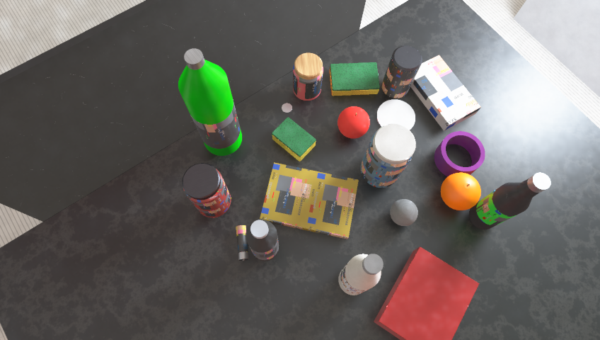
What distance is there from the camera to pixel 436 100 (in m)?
0.975

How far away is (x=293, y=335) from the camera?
0.823 meters

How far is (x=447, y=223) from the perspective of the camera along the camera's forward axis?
0.908 meters

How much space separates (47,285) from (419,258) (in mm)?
748

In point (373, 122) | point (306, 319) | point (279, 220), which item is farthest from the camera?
point (373, 122)

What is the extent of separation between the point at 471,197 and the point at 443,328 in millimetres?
262

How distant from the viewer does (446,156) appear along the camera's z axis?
2.987 feet

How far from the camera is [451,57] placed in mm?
1060

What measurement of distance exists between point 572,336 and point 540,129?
454 mm

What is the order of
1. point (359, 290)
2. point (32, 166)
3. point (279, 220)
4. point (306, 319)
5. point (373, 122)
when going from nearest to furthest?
point (359, 290) < point (306, 319) < point (279, 220) < point (373, 122) < point (32, 166)

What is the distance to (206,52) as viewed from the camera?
1201mm

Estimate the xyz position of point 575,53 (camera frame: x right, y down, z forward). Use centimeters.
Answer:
(113.1, -47.8, 172.7)

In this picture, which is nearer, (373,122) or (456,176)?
(456,176)

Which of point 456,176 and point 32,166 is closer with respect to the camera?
point 456,176

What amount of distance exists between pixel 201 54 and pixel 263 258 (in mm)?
409

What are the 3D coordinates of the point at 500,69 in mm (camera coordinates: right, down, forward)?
(500, -249, 1049)

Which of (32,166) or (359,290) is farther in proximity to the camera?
(32,166)

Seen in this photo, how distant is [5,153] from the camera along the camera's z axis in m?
1.033

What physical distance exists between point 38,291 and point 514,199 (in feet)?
3.056

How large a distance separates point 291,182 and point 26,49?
1531 mm

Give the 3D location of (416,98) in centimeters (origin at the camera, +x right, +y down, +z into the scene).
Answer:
(28.1, -17.3, 101.6)

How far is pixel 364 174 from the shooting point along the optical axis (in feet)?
3.004

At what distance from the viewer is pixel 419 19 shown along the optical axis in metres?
1.099
